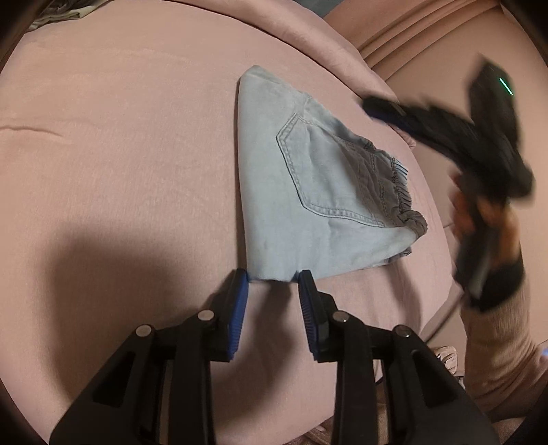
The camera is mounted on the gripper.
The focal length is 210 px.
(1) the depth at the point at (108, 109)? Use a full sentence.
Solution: In camera coordinates, the point at (108, 109) has a depth of 3.6 in.
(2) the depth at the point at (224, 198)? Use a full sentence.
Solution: In camera coordinates, the point at (224, 198) has a depth of 5.0 in.
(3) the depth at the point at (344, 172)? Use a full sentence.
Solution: In camera coordinates, the point at (344, 172) has a depth of 7.5 in.
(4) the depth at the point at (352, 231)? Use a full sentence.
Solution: In camera coordinates, the point at (352, 231) has a depth of 6.8 in.
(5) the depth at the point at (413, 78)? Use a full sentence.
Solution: In camera coordinates, the point at (413, 78) has a depth of 36.7 in.
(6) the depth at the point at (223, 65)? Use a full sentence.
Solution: In camera coordinates, the point at (223, 65) has a depth of 7.1 in.
